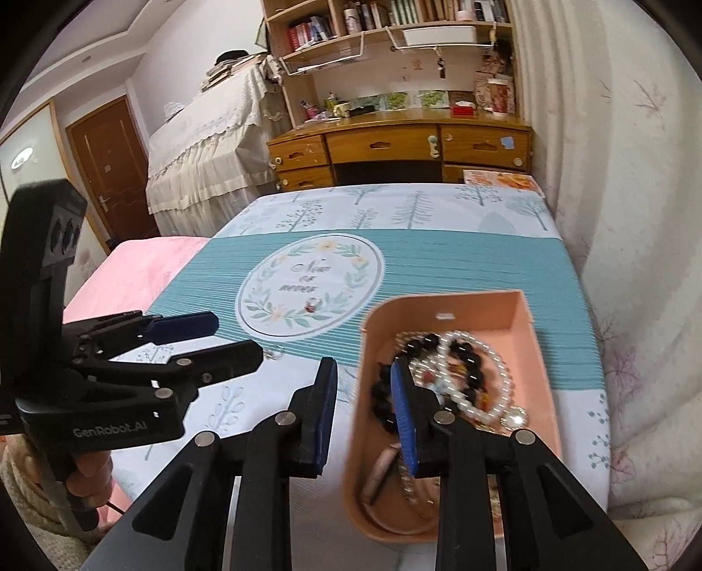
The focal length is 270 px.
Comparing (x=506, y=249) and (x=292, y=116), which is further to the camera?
(x=292, y=116)

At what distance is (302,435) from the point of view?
74 mm

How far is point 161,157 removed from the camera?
1.516 meters

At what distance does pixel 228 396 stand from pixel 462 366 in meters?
0.222

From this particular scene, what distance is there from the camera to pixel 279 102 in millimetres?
1178

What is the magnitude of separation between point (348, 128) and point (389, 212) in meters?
0.800

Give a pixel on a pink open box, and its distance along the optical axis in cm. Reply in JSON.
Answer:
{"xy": [522, 316], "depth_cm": 19.2}

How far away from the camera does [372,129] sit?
0.940m

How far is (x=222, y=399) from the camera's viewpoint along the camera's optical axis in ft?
0.769

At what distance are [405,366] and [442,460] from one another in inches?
2.07

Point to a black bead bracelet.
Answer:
[382,406]

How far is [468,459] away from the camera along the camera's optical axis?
60mm

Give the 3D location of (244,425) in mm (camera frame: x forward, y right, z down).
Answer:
(211, -110, 114)

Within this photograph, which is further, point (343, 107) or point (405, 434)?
point (343, 107)

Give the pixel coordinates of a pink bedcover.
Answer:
(132, 272)

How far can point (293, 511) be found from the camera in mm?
151

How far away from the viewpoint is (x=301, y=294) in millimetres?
326

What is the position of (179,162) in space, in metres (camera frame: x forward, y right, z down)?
(1.399, -1.321, -0.995)

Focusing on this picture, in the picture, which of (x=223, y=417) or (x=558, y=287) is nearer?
(x=223, y=417)

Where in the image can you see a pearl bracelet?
(492, 356)

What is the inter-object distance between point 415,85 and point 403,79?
0.078 m
